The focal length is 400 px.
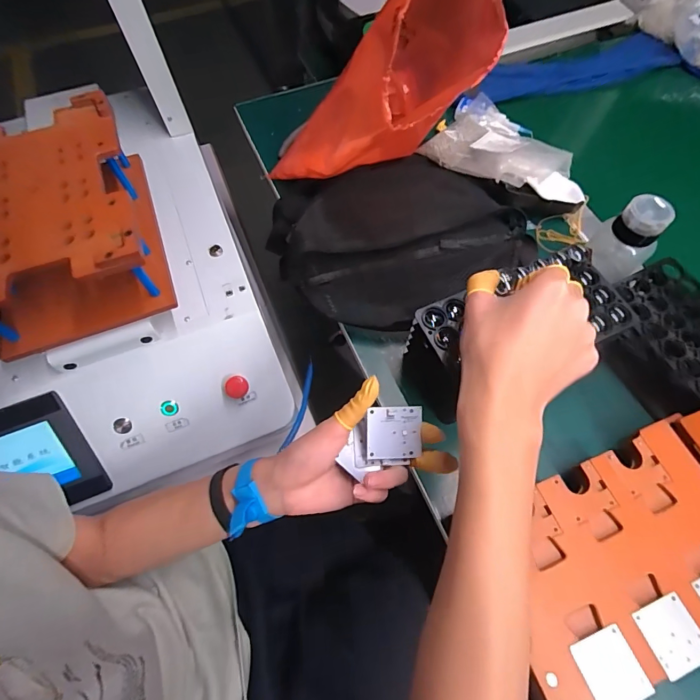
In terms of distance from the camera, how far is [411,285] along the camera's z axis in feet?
1.603

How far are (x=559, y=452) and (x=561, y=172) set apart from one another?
1.242 feet

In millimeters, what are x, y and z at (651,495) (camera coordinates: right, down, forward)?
(276, 134, 366)

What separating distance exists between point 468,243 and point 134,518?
1.543 feet

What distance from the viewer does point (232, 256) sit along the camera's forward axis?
55.4 cm

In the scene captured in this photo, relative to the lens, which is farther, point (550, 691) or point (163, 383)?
point (163, 383)

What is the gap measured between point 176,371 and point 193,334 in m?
0.052

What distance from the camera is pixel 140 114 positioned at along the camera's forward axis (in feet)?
2.218

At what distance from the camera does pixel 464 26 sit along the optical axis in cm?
43.6

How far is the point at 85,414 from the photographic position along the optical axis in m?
0.492

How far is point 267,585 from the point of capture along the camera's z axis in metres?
0.484

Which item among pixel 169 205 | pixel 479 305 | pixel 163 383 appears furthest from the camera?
pixel 169 205

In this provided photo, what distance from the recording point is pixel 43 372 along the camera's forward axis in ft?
1.560

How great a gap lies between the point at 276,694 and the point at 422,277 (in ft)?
1.607

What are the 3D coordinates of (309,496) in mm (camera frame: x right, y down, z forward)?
(-35, 127, 346)

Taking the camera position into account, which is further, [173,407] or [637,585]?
[173,407]

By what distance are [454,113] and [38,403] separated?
2.346ft

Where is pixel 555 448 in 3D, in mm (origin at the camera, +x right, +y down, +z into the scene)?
(210, 101, 409)

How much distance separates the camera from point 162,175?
0.643 metres

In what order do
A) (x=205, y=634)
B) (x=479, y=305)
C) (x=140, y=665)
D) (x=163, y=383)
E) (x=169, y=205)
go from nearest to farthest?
(x=479, y=305) → (x=140, y=665) → (x=205, y=634) → (x=163, y=383) → (x=169, y=205)

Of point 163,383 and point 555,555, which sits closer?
point 555,555

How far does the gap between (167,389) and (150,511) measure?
0.530 feet

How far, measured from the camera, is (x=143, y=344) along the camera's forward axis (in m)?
0.492
